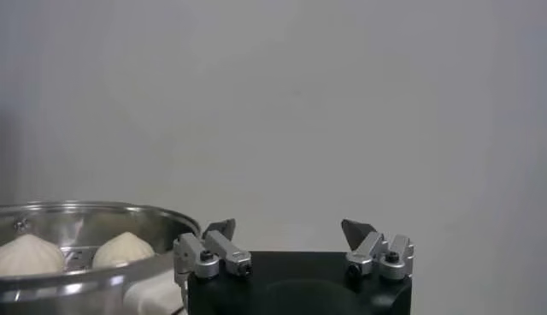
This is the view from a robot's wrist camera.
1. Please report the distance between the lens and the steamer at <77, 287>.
around 8.3 in
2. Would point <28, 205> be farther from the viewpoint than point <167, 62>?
no
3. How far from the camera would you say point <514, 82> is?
around 16.9 in
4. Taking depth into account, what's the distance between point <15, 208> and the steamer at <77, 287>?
around 11.2 in
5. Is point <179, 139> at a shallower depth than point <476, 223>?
no
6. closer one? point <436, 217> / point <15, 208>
point <15, 208>
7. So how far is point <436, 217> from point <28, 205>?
around 24.9 in
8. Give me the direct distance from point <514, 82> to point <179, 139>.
around 25.9 in
